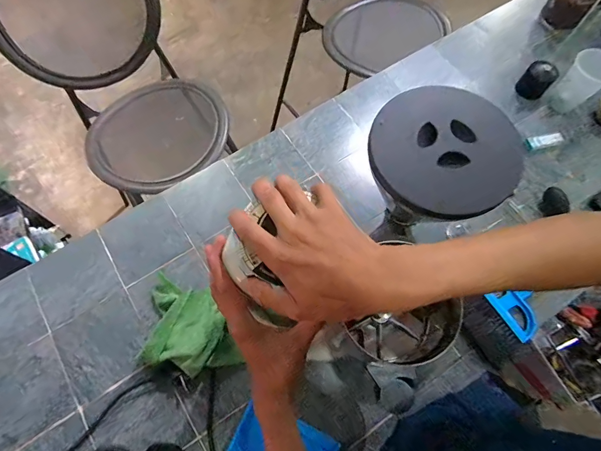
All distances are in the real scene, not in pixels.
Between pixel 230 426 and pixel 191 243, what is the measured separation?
340mm

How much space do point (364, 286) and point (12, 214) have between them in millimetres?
1696

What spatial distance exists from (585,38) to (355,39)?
0.78 metres

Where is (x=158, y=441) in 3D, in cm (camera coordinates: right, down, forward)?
(-23.5, 35.8, 58.6)

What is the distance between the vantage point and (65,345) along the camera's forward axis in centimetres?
64.5

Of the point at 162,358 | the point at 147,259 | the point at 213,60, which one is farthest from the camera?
the point at 213,60

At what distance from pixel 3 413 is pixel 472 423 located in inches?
31.82

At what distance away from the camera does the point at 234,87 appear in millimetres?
2456

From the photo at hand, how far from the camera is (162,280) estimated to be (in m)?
0.69

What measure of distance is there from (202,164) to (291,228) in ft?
2.52

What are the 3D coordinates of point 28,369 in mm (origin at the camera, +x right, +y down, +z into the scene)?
(-485, 256, 628)

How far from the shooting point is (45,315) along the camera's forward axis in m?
0.67

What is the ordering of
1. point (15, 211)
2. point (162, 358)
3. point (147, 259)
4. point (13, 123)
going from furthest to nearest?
point (13, 123) → point (15, 211) → point (147, 259) → point (162, 358)

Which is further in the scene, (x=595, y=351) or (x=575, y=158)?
(x=595, y=351)

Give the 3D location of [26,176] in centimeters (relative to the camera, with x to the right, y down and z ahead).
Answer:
(-151.7, -27.3, 194.7)

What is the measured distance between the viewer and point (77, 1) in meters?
2.03

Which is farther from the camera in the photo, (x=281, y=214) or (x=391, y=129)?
(x=391, y=129)

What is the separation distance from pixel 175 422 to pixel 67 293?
32.6 cm

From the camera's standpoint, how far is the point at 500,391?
2.022 ft

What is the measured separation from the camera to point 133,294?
68.4cm

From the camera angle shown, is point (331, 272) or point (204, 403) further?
point (204, 403)

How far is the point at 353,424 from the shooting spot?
60.0 cm

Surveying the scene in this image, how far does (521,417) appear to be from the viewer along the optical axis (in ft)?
1.98
